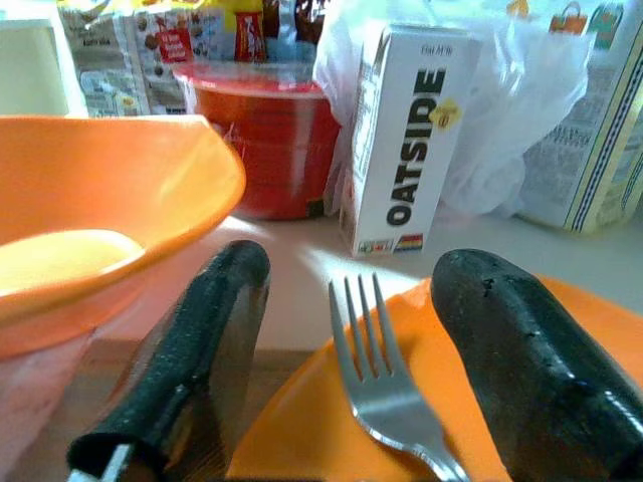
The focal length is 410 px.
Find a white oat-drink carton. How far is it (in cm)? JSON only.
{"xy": [416, 69], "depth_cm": 18.1}
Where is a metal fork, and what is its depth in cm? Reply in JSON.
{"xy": [389, 407], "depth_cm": 13.4}
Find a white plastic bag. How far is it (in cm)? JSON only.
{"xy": [529, 79], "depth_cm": 19.4}
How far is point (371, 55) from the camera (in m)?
0.187
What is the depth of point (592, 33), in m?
0.221
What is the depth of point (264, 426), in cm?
12.4
